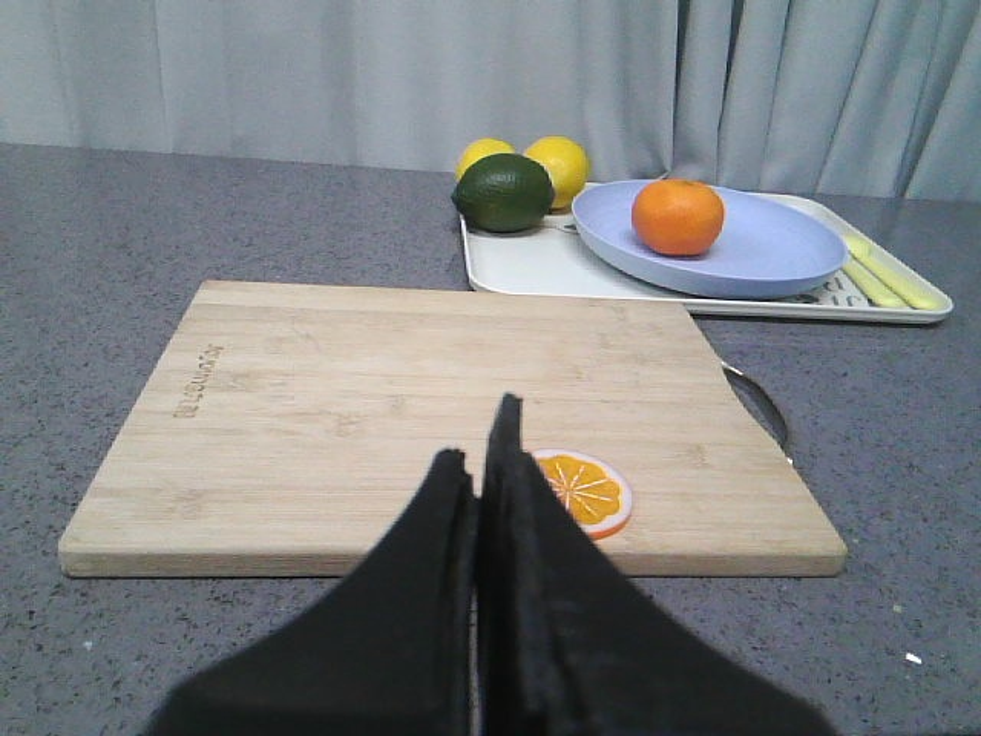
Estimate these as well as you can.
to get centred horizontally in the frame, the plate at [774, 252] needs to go left.
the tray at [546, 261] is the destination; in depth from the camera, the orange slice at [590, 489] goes farther
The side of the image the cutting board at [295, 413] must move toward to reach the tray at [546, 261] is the right.
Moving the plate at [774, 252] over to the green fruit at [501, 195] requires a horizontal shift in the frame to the left.
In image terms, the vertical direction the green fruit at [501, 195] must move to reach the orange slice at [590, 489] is down.
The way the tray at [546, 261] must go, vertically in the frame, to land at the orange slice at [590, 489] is down.
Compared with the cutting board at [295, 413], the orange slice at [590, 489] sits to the right in the photo.
